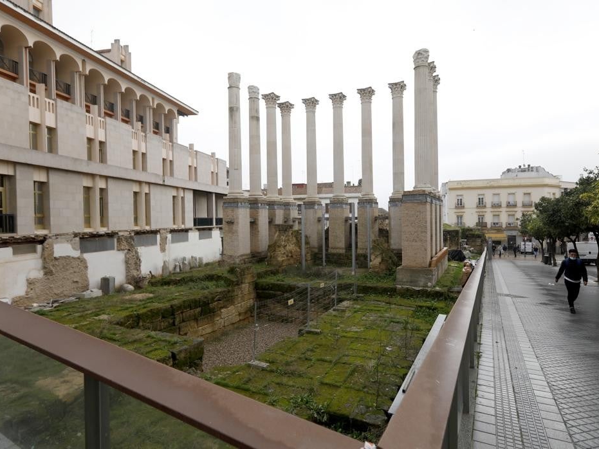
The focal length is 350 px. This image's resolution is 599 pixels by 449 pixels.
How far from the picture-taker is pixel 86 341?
134cm

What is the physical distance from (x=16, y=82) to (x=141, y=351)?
51.7 ft

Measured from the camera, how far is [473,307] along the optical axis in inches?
131

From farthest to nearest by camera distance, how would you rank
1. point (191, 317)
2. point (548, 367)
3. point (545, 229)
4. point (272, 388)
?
point (545, 229)
point (191, 317)
point (272, 388)
point (548, 367)

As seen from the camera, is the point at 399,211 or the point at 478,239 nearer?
the point at 399,211

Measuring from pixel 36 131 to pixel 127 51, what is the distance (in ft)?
46.5

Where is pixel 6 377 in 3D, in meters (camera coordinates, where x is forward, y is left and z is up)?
(1.82, 1.45, -0.76)

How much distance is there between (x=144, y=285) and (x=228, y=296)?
495cm

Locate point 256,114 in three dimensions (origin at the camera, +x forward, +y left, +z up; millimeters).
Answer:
(21394, 2544, 6620)

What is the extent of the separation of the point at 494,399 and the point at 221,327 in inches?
458

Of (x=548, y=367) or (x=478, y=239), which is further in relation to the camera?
(x=478, y=239)

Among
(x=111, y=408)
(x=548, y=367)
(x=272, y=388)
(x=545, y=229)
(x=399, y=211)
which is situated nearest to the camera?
(x=111, y=408)

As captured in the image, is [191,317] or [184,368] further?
[191,317]

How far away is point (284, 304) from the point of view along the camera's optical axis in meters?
14.9

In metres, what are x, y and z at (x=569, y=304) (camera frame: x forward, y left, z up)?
(8.72, -6.96, -2.07)

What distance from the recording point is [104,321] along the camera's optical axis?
967 centimetres

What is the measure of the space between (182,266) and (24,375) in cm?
2028

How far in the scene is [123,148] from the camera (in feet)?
68.2

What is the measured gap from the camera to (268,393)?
20.1 ft

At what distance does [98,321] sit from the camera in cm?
961

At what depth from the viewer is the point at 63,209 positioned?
16.6m

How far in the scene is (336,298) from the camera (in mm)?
14196

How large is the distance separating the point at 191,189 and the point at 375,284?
1790 cm
